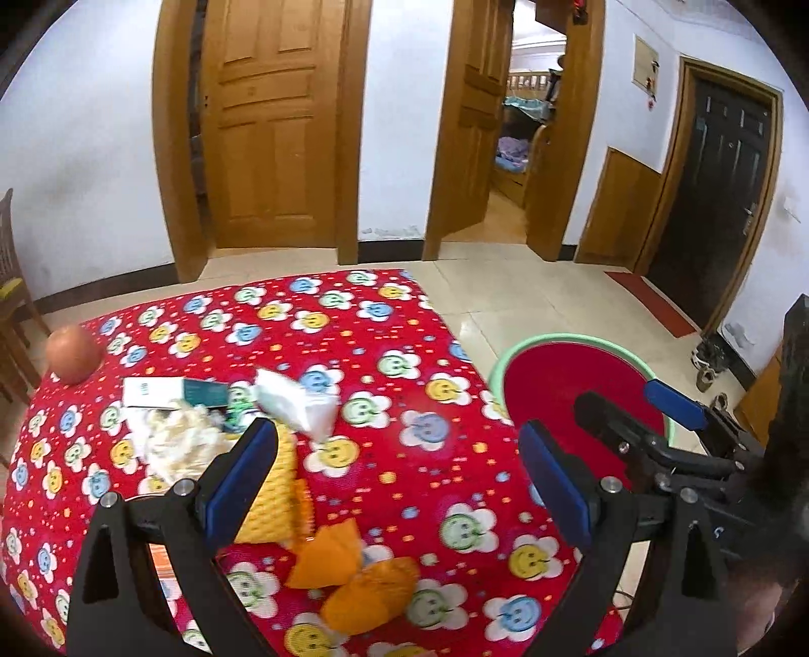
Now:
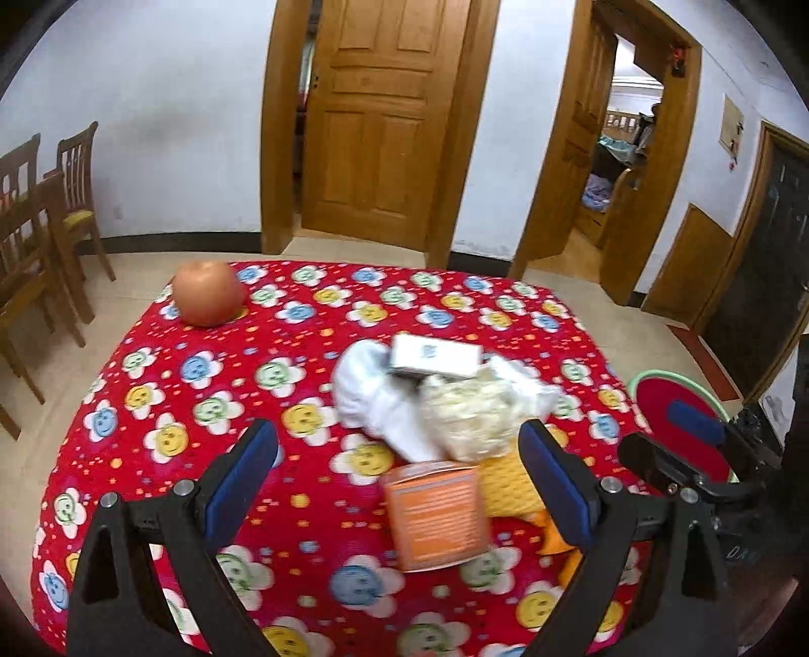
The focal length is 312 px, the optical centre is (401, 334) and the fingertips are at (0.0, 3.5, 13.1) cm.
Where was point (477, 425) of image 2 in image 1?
[162, 456]
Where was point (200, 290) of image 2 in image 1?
[62, 356]
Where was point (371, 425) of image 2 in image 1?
[141, 455]
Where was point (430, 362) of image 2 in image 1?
[145, 398]
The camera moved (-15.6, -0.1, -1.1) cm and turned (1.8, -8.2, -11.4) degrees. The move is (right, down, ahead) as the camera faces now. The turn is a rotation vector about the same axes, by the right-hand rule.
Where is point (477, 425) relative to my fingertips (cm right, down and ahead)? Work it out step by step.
In image 1: (162, 456)
Lens distortion: too large to triangulate
Depth ≈ 14.5 cm
Right of the camera ≈ 3.8 cm
Down from the camera ≈ 4.4 cm
From the fingertips = (right, down, depth) - fingertips = (3.8, 4.4, 14.5) - (0.0, 3.5, 13.1) = (3.8, 0.9, 1.4) cm
Would closing now pinch that exact spot? maybe
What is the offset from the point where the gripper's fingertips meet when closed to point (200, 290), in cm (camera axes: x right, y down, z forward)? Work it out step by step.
In image 1: (62, 356)
Lens distortion: too large to triangulate
Depth ≈ 24.3 cm
Right of the camera ≈ -18.6 cm
Down from the camera ≈ -4.1 cm
From the fingertips = (right, down, depth) - fingertips = (-18.6, -4.1, 24.3) - (0.0, 3.5, 13.1) = (-18.6, -7.6, 11.2) cm
Would closing now pinch that exact spot? no
